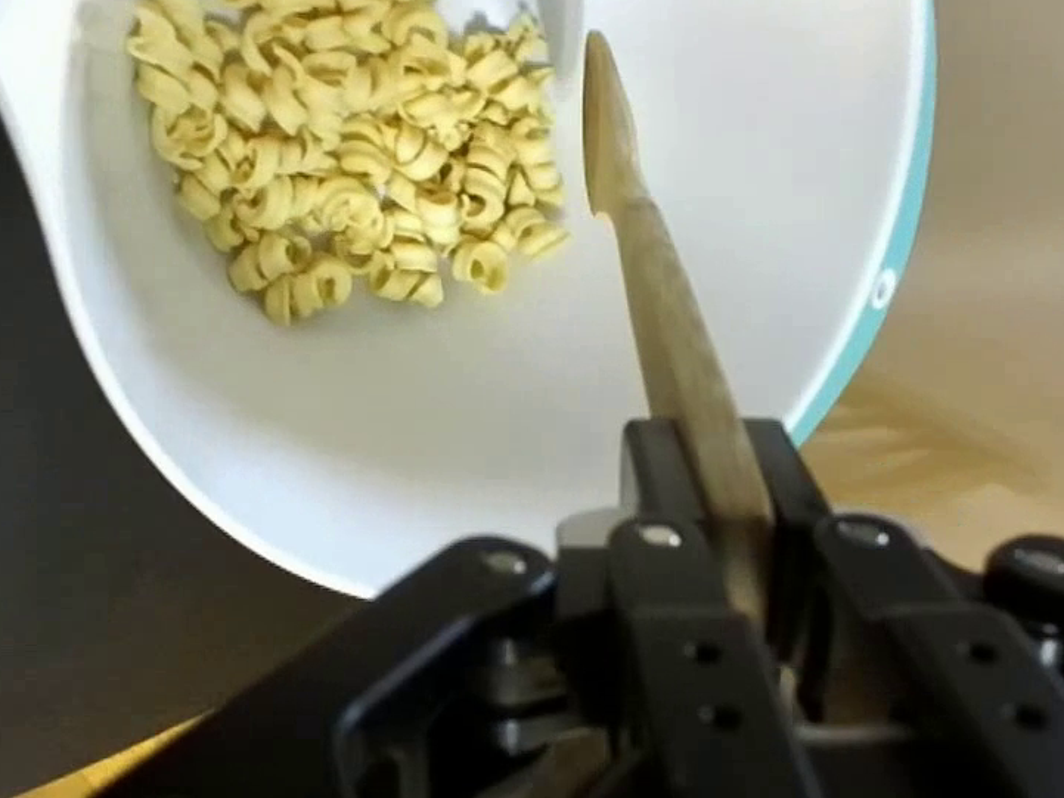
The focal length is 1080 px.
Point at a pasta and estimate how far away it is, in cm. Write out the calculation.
Position in the image: (349, 121)
Edge pixels: (199, 229), (477, 30)
Size in the image = √((477 − 199)² + (229 − 30)²) = 342 px
Real size ≈ 13.9 cm
Distance = focal length × real size ÷ size in the image = 1080 × 13.9 ÷ 342 = 43.9 cm
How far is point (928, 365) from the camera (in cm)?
107.9
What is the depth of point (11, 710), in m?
0.439
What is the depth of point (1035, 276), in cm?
89.9
